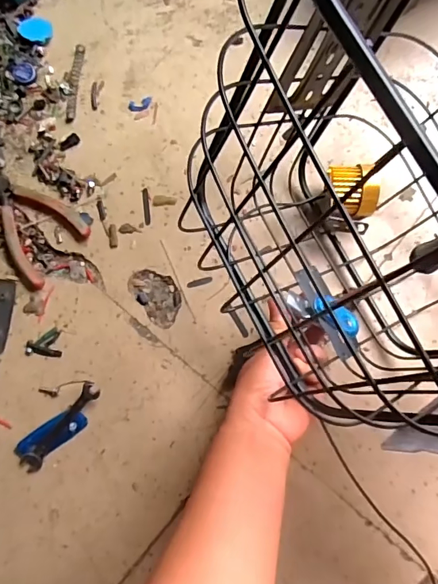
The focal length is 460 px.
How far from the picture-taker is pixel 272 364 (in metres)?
0.410

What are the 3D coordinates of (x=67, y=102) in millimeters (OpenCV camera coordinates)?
(-188, -235, 565)

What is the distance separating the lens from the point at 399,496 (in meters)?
0.465

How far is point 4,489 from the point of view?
505 mm

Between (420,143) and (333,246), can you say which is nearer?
(420,143)

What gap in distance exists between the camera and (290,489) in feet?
1.563

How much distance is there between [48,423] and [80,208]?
24.7cm

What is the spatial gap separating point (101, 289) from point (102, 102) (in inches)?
9.23

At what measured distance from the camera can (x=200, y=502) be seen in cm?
32.7

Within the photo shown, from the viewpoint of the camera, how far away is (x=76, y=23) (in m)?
0.583

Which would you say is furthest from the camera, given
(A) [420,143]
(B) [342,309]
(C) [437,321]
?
(C) [437,321]

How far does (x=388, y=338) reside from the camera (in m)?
0.469

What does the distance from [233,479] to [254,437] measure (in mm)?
41

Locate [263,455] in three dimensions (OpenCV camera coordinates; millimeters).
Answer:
(35, 130, 361)

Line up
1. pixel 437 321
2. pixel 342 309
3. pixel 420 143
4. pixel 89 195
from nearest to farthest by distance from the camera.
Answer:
pixel 420 143 < pixel 342 309 < pixel 437 321 < pixel 89 195

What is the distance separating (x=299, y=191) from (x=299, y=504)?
0.332m

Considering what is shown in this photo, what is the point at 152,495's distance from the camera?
0.487m

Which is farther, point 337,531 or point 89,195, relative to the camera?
point 89,195

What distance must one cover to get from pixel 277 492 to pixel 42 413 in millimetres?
290

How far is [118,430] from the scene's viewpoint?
501 mm

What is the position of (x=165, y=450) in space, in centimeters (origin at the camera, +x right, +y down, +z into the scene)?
(-5.8, 17.1, 49.1)

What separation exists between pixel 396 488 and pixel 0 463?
16.86 inches

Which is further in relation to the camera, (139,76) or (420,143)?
(139,76)
